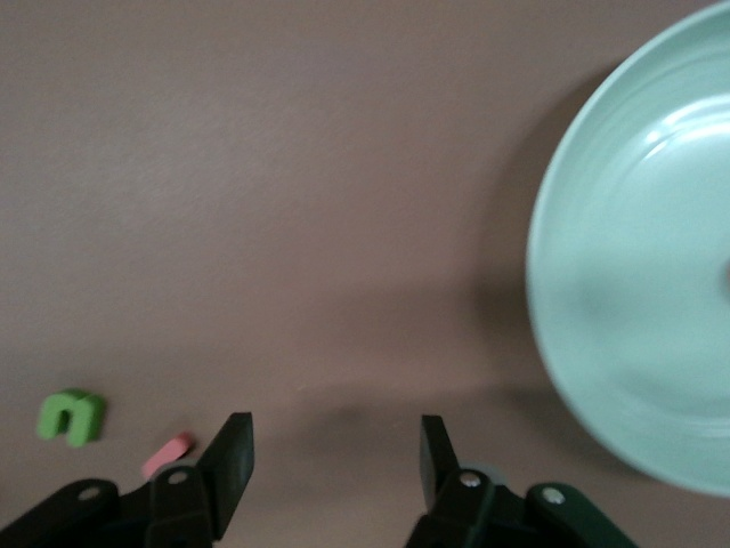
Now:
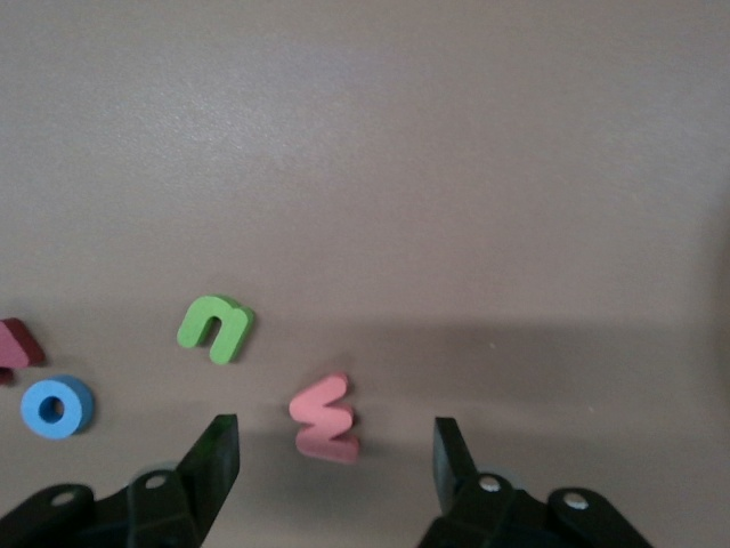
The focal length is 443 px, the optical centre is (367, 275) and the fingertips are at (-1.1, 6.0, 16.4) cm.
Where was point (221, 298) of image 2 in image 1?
[67, 394]
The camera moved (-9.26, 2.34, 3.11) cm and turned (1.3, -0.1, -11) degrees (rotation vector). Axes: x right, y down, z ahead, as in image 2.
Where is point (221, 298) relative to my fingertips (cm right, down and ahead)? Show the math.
Match in image 1: (67, 394)
Lens distortion: small
Corrected for the turn = (67, 394) rotated by (-1.3, 0.1, 11) degrees = (48, 345)
Shift in x = 48 - 221 = -173 px
Pixels from centre = 48 - 367 = -319 px
Depth = (focal length * move right - pixels from centre * move ahead) / shift = (443 * (-9.26) - (-319) * 3.11) / (-173) = (-4102.18 - (-992.09)) / (-173) = -3110.09 / (-173) = 18.0 cm
Right of the camera = (x - centre x) * depth / focal length = (221 - 367) * 18.0 / 443 = -5.9 cm
Down from the camera = (y - centre y) * depth / focal length = (298 - 275) * 18.0 / 443 = 0.9 cm
Offset = (right, down, depth) - fingertips = (-5.9, 0.9, 18.0) - (-1.1, 6.0, 16.4) = (-4.8, -5.1, 1.6) cm
Between the fingers? no
